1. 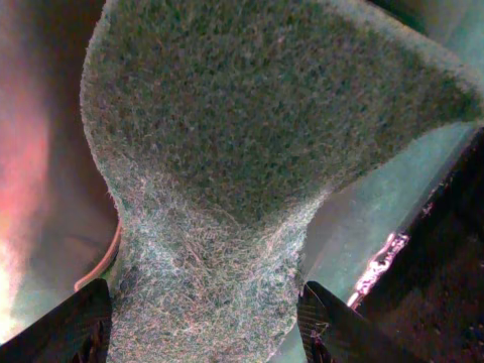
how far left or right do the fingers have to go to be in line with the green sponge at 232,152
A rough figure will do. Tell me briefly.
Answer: From here, 8 mm to the right.
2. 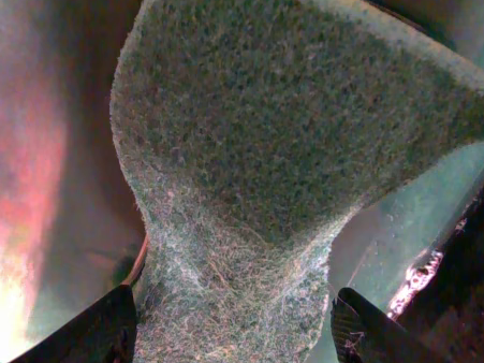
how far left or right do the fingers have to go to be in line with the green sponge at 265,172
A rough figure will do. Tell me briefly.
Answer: Estimate: 8 mm to the right.
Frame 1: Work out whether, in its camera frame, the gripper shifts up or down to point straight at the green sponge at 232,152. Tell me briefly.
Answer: The answer is up.
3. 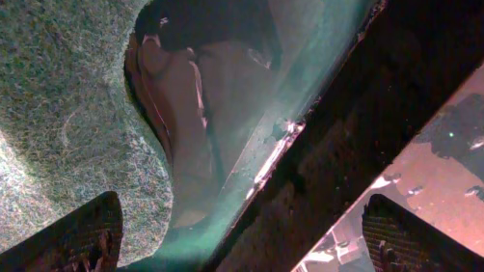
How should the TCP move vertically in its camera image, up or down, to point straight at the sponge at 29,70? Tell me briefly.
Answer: Up from the camera's view.
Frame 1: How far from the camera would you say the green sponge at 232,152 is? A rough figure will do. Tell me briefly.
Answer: Depth: 74 mm.
